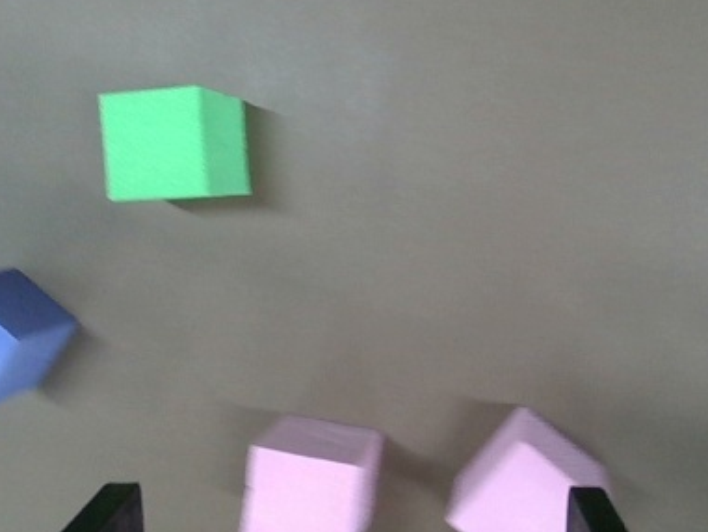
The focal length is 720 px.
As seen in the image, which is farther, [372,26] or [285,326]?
[285,326]

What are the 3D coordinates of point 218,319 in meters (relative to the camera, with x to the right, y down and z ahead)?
(-0.088, 0.034, 0.476)

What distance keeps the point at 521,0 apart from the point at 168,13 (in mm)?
221

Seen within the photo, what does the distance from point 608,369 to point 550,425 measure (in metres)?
0.049

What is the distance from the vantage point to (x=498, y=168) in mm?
423

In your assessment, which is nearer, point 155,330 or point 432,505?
point 432,505

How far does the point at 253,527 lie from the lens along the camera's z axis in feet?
1.375

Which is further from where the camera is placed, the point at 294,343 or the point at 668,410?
the point at 294,343

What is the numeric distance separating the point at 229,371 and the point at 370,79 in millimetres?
208

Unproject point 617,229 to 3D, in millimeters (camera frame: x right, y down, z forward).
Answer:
(154, -21, 411)

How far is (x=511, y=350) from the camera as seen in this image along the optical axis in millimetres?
434

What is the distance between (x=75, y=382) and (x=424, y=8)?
13.37 inches

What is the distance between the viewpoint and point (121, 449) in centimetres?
50.5

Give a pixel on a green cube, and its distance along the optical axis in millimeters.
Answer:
(171, 144), 404 millimeters

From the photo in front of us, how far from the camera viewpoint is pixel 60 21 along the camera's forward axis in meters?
0.479

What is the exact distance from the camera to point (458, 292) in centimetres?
43.8

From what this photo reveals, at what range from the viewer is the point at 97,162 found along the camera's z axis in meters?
0.484

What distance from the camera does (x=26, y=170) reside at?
49.7 centimetres
